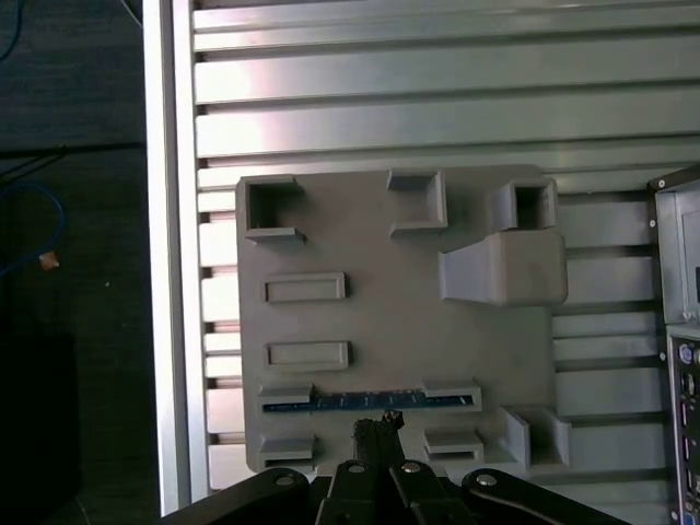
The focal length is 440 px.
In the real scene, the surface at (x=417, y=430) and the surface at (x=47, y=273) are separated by 1219 millimeters, point to point.
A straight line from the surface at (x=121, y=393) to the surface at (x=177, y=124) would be 1040 millimeters long.
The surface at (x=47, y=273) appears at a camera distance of 1158 millimeters.
